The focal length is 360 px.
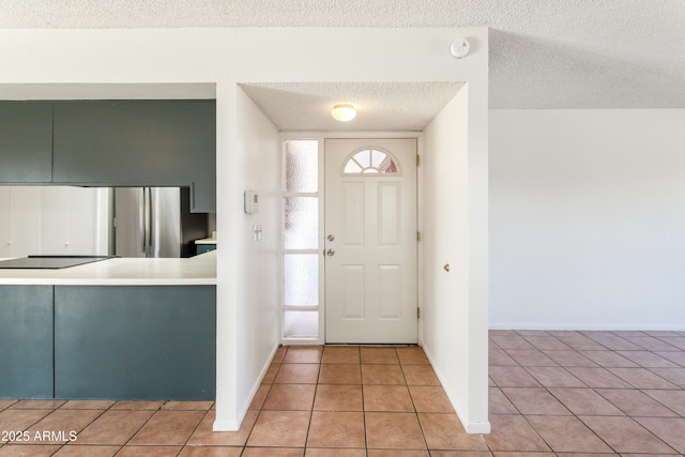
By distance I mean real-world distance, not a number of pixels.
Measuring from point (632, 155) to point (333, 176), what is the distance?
3.10 meters

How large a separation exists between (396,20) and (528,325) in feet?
10.7

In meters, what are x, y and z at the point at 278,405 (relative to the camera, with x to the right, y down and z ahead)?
(-0.42, 1.17, 2.36)

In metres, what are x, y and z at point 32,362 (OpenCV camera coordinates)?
(-2.05, 0.88, 2.36)

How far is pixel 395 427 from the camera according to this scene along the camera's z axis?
2.10 m

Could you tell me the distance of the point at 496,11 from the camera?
6.24 ft

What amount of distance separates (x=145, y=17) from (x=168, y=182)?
0.95 m

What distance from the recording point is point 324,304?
11.4ft

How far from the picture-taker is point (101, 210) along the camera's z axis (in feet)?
10.7

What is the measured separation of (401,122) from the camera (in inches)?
119

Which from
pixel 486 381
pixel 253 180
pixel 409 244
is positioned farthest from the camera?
pixel 409 244

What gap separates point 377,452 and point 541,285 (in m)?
2.72

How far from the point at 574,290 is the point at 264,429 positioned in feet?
11.0

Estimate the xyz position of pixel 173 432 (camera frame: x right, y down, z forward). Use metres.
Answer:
(-0.96, 1.17, 2.04)

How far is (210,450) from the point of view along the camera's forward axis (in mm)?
1903

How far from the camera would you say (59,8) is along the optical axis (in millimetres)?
1876

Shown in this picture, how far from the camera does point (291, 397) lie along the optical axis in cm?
245

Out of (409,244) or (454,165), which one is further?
(409,244)

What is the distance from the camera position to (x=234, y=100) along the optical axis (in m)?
2.08

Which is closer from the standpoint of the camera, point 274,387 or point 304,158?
point 274,387

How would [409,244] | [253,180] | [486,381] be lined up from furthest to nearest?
[409,244]
[253,180]
[486,381]

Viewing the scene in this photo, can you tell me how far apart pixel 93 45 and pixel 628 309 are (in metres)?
5.12

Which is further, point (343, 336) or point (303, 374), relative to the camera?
point (343, 336)
